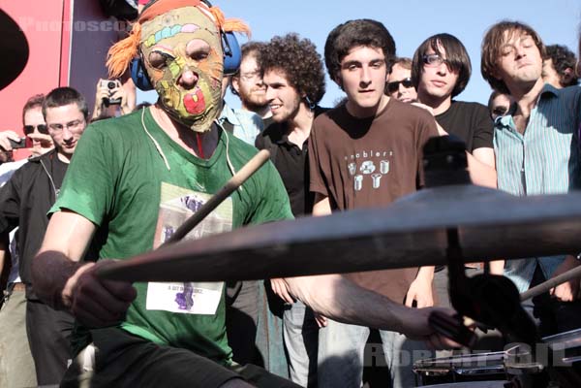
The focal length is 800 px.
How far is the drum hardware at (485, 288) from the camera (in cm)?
135.6
